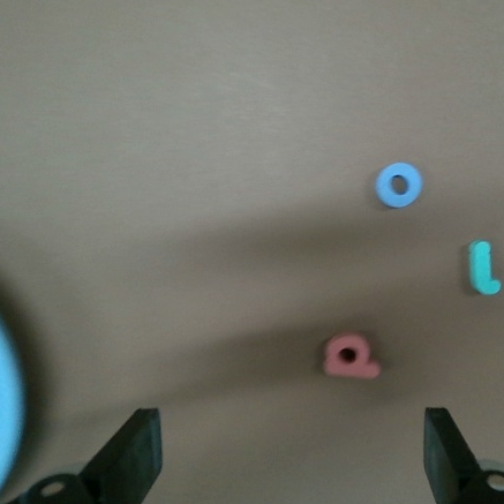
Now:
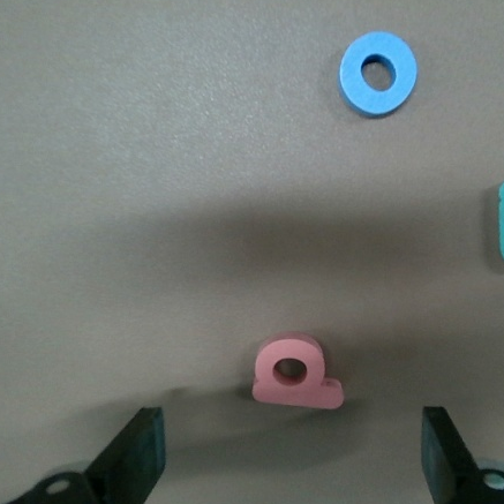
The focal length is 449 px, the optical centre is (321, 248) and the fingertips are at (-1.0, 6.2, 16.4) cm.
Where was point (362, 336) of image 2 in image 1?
[390, 333]
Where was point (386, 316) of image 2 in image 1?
[404, 321]
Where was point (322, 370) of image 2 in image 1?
[366, 356]
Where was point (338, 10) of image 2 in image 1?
[377, 148]
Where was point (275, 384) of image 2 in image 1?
[338, 363]
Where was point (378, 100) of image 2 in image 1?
[399, 200]
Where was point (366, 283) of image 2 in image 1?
[391, 301]
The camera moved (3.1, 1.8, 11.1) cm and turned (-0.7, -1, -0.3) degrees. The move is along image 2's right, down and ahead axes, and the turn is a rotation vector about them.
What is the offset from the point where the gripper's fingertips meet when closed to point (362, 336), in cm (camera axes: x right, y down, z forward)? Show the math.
In image 1: (390, 333)
Lens distortion: small
With the camera's turn undone = (390, 333) rotated by (0.7, 1, 0.3) degrees = (397, 328)
Parallax in x = 397 − 362 = 35 px
Pixels from centre = 397 − 321 = 76 px
Depth = (focal length × move right − pixels from centre × move ahead) ÷ parallax = (449 × 3.1 − 76 × 11.1) ÷ 35 = (1391.9 − 843.6) ÷ 35 = 548.3 ÷ 35 = 15.7 cm
Right of the camera = (x − centre x) × depth ÷ focal length = (362 − 321) × 15.7 ÷ 449 = 1.4 cm
Down from the camera = (y − centre y) × depth ÷ focal length = (336 − 248) × 15.7 ÷ 449 = 3.1 cm
From the fingertips = (right, down, depth) − fingertips = (1.4, 3.1, 15.7) − (-1.0, 6.2, 16.4) = (2.4, -3.1, -0.7) cm
Between the fingers? no
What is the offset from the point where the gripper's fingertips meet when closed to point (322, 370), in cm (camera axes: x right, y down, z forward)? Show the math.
In image 1: (366, 356)
Lens distortion: small
With the camera's turn undone = (366, 356) rotated by (0.7, 1, 0.3) degrees = (373, 351)
Parallax in x = 373 − 322 = 51 px
Pixels from centre = 373 − 321 = 52 px
Depth = (focal length × move right − pixels from centre × move ahead) ÷ parallax = (449 × 3.1 − 52 × 11.1) ÷ 51 = (1391.9 − 577.2) ÷ 51 = 814.7 ÷ 51 = 16.0 cm
Right of the camera = (x − centre x) × depth ÷ focal length = (322 − 321) × 16.0 ÷ 449 = 0.0 cm
Down from the camera = (y − centre y) × depth ÷ focal length = (370 − 248) × 16.0 ÷ 449 = 4.3 cm
From the fingertips = (right, down, depth) − fingertips = (0.0, 4.3, 16.0) − (-1.0, 6.2, 16.4) = (1.0, -1.9, -0.4) cm
Between the fingers? no
